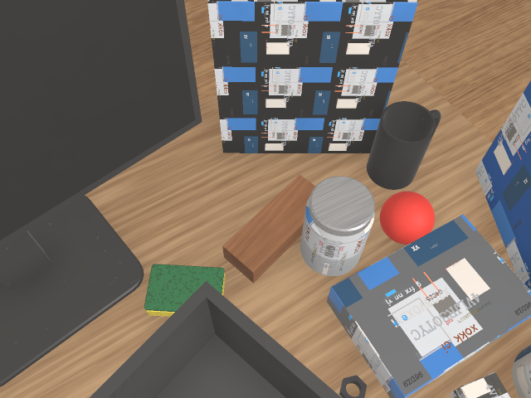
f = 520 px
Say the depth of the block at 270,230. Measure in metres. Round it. 0.64 m.
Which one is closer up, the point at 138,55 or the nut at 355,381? The point at 138,55.
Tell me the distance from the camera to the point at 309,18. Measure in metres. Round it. 0.54 m.
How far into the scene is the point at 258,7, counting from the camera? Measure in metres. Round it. 0.53 m.
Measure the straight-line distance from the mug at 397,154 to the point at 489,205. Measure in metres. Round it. 0.16 m.
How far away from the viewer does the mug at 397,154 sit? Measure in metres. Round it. 0.64 m.
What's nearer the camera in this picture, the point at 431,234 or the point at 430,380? The point at 430,380.
